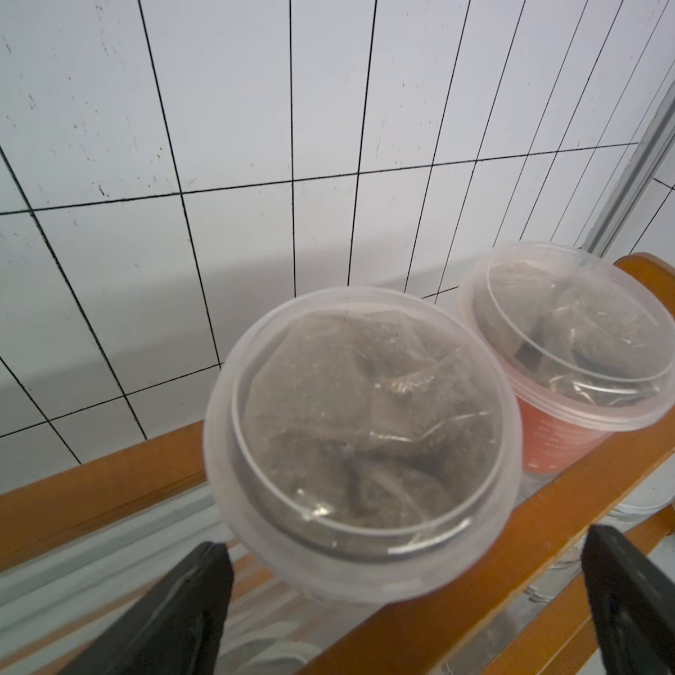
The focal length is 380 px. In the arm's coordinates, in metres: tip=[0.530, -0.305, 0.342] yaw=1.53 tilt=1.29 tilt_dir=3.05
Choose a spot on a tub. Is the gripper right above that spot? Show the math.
Tub: pixel (361, 444)
Going straight down, the gripper lands at: (379, 551)
Error right in the picture: about -0.008 m
Error up in the picture: about 0.013 m
Picture right, in the arm's axes = (cos(yaw), sin(yaw)) = (cos(1.53), sin(1.53)) = (0.041, 0.999)
Picture up, in the arm's axes = (-sin(yaw), cos(yaw)) = (-0.999, 0.041)
Move = error right * picture right + error up * picture up = -0.008 * (0.041, 0.999) + 0.013 * (-0.999, 0.041) = (-0.013, -0.007) m
New position = tip + move = (0.530, -0.305) + (-0.013, -0.007) = (0.517, -0.312) m
Distance to move = sqrt((-0.013)^2 + (-0.007)^2) = 0.015 m
Lined up (within 0.02 m)? 0.015 < 0.02, so yes
